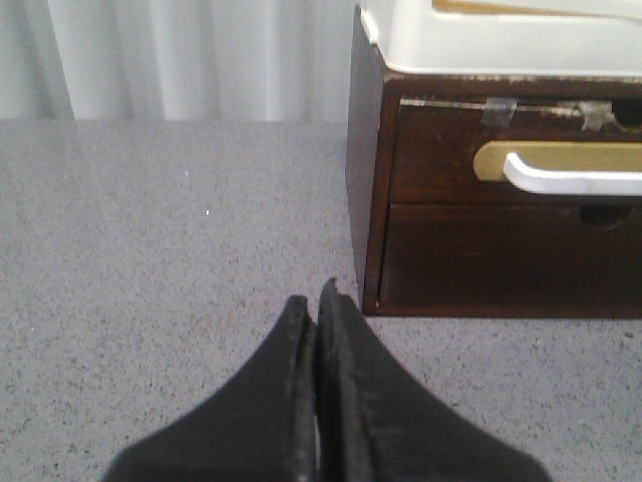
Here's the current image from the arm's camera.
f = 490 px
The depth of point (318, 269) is 19 inches.
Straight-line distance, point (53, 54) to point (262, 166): 14 inches.
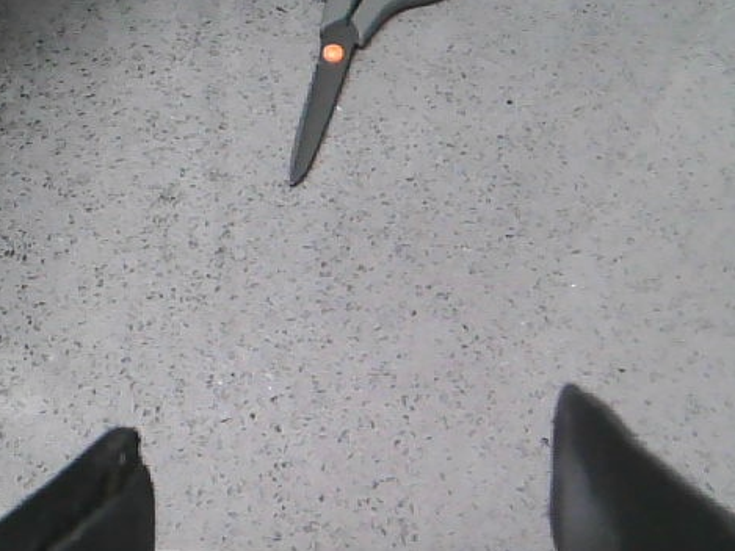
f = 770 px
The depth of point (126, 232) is 12 inches.
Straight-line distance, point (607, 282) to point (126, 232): 8 inches.
